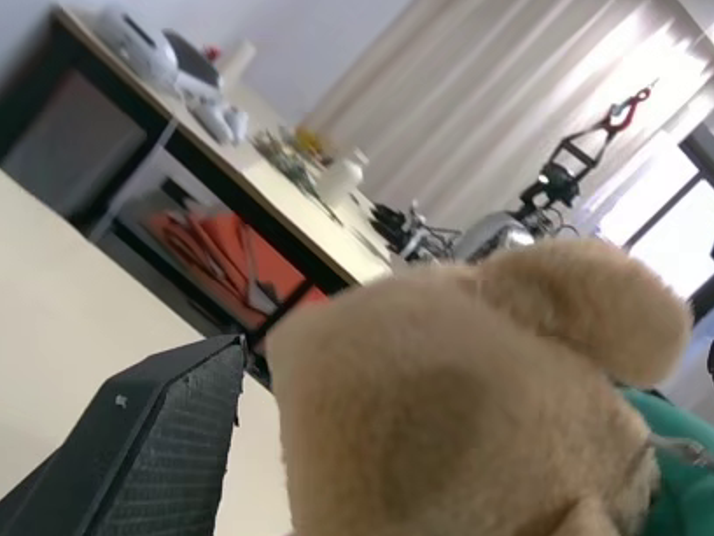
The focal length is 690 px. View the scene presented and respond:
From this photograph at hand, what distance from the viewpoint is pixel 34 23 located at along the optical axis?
1.051 meters

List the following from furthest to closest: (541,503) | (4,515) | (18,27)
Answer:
1. (18,27)
2. (541,503)
3. (4,515)

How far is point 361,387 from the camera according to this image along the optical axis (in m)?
0.124

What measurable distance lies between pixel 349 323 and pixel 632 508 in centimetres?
6.7

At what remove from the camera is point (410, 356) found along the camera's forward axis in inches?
4.95

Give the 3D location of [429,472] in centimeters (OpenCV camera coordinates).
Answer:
(1.3, 3.6, 11.8)

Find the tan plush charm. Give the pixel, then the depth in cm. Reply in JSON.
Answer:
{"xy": [469, 433], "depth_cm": 11.9}

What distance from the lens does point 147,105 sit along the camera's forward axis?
1172 mm

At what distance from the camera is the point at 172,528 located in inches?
3.04

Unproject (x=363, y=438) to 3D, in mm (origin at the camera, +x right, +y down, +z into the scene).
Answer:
(1, 30, 121)

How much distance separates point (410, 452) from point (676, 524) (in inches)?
2.36

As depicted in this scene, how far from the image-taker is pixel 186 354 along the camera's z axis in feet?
0.308

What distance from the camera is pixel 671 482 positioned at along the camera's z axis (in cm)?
14.4

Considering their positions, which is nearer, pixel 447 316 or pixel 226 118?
pixel 447 316

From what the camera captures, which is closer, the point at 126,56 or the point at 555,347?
the point at 555,347

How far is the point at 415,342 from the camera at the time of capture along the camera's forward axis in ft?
0.420

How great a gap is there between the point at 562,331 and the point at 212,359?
72 mm

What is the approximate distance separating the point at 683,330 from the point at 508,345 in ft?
0.128
